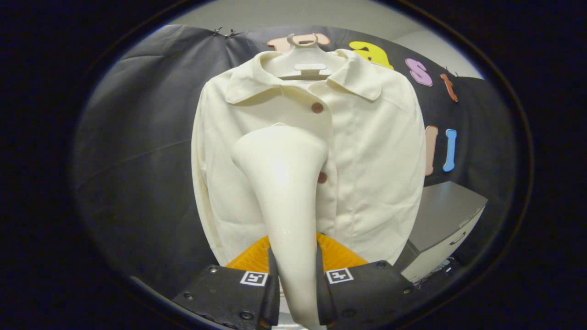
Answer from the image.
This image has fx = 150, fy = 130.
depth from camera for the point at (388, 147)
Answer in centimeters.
About 17.9 cm.
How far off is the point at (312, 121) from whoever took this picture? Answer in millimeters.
About 179 mm.
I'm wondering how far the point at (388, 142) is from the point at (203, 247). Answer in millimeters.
About 542 mm.
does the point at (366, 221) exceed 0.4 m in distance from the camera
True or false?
False.
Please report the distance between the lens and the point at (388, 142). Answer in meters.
About 0.178 m.
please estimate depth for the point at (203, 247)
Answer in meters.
About 0.335 m.
